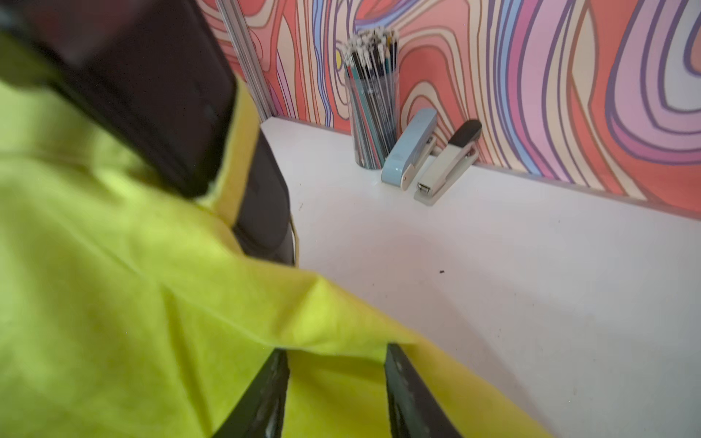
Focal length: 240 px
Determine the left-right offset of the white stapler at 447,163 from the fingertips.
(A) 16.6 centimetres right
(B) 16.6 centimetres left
A

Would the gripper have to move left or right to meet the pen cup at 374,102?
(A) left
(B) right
B

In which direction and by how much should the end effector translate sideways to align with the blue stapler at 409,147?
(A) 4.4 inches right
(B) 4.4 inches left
A

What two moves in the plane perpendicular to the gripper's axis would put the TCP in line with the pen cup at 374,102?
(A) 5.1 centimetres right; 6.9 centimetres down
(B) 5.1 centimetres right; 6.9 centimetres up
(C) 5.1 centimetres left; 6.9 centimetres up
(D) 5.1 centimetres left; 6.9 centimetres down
B

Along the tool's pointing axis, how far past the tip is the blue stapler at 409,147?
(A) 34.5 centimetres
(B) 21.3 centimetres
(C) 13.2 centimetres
A

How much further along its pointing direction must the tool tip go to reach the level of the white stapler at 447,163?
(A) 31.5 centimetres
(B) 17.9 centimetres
A

